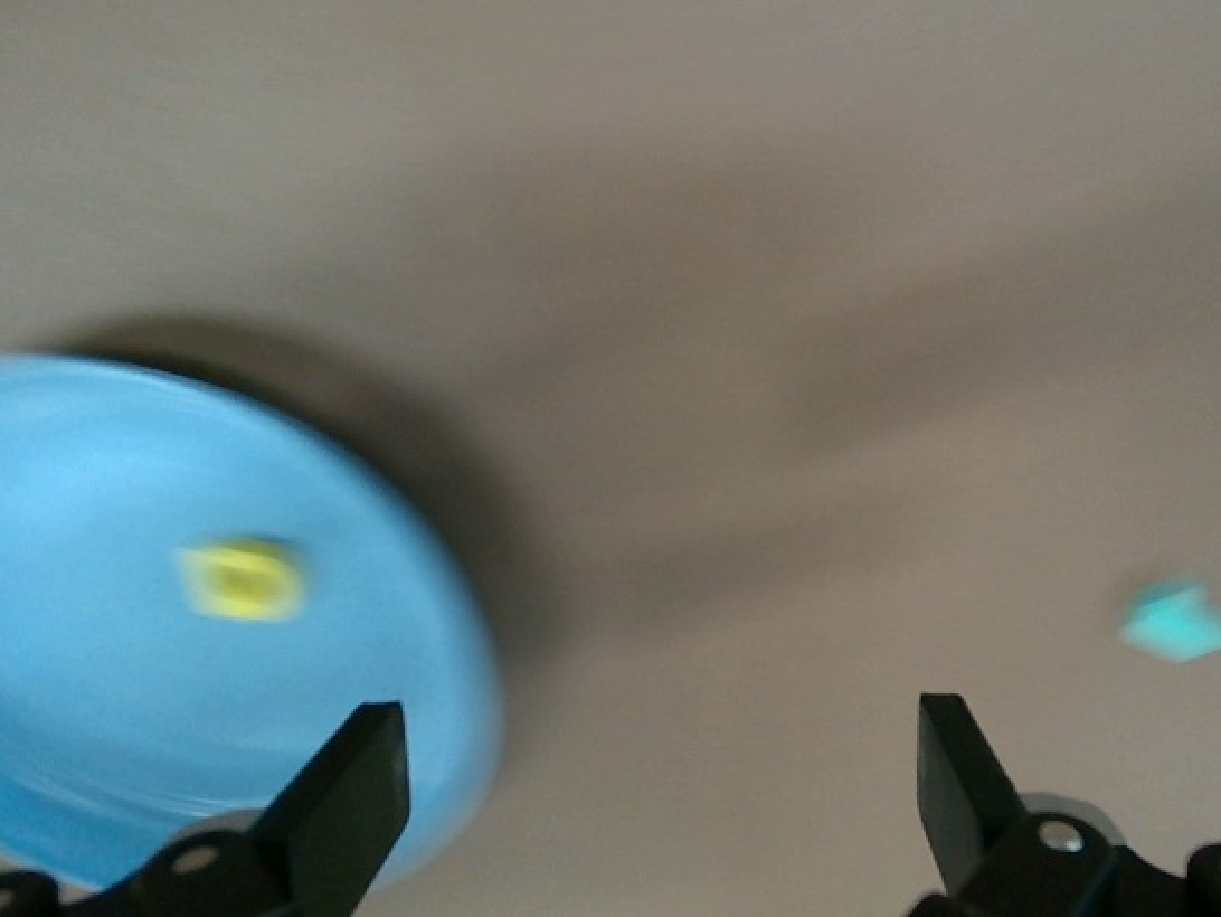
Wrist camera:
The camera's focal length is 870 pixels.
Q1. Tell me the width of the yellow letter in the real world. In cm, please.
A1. 2.6 cm

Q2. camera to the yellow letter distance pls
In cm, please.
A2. 25.9 cm

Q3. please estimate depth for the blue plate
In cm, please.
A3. 28.7 cm

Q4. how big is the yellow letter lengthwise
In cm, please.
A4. 3.7 cm

